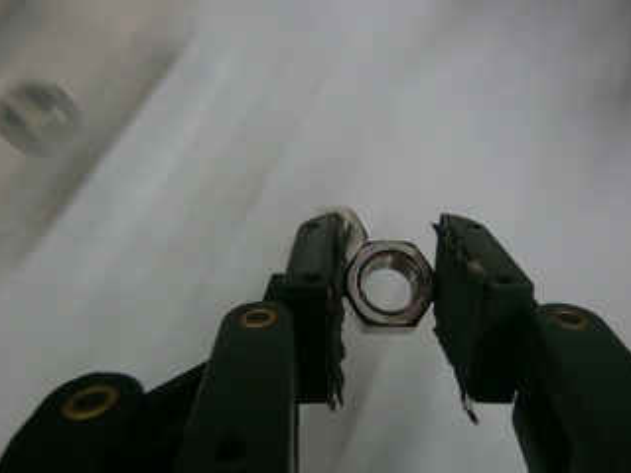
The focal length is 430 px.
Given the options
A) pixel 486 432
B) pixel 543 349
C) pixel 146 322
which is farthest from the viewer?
pixel 146 322

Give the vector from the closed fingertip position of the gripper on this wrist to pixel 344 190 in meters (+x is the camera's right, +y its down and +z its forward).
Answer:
(-0.007, -0.025, 0.052)

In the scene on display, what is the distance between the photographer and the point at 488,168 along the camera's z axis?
0.541 ft

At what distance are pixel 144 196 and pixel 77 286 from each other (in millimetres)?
40

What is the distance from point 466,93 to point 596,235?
78 millimetres

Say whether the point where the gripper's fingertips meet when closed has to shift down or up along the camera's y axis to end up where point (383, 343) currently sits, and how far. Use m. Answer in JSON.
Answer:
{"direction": "down", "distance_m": 0.028}

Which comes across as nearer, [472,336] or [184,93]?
[472,336]

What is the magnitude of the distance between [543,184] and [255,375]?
5.76 inches

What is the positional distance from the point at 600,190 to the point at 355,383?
0.120 m

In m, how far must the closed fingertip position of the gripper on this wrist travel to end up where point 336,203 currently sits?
0.055

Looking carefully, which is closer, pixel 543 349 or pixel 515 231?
pixel 543 349

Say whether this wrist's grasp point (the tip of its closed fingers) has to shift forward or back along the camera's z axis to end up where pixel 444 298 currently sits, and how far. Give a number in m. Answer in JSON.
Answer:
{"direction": "back", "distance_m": 0.023}

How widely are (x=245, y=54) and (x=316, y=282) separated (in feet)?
0.494

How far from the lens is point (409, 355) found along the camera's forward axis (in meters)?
0.140

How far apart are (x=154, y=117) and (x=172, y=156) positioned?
22mm

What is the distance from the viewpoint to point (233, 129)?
0.178m

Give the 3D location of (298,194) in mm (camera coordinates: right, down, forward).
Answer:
(-6, -16, 165)

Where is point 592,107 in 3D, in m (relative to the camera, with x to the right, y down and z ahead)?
(0.119, -0.056, 0.174)

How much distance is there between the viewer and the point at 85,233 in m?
0.164

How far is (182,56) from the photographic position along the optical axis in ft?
0.640

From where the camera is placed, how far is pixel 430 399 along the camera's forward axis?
0.134 meters

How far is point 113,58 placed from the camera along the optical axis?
0.196 meters

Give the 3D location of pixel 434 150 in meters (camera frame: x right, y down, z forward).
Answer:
(0.048, -0.035, 0.169)

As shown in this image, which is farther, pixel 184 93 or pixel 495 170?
pixel 184 93

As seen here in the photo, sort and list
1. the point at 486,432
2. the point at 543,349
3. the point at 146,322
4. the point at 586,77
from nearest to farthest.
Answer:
1. the point at 543,349
2. the point at 486,432
3. the point at 146,322
4. the point at 586,77

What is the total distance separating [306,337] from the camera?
0.078 meters

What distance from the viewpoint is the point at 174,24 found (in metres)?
0.203
